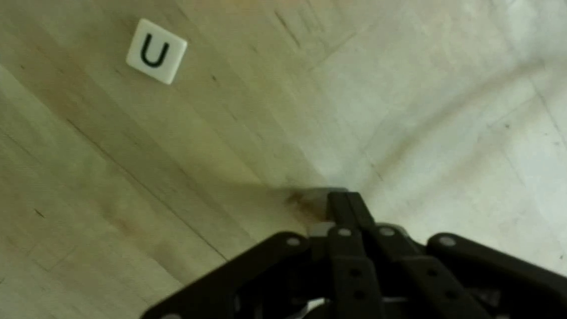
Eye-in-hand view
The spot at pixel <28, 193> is 0.0 centimeters above the table.
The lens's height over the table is 15.6 centimeters.
